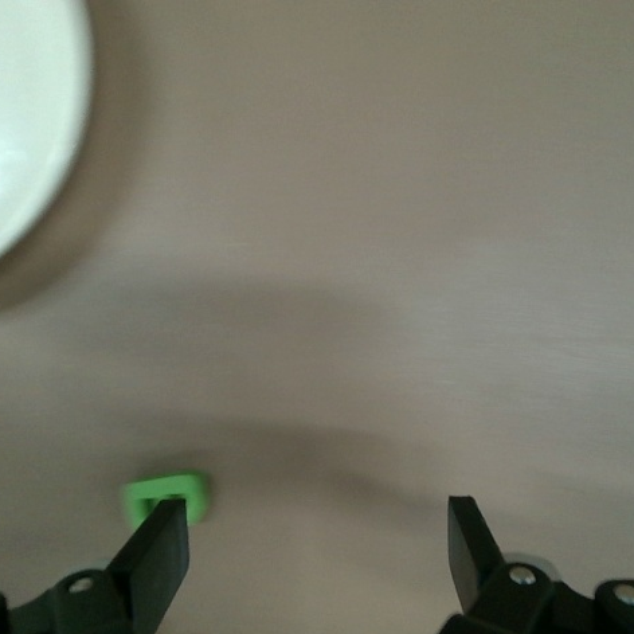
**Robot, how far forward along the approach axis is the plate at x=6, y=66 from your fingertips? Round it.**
Around 0.07 m forward.

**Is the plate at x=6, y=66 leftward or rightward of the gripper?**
Left, judging by the image.

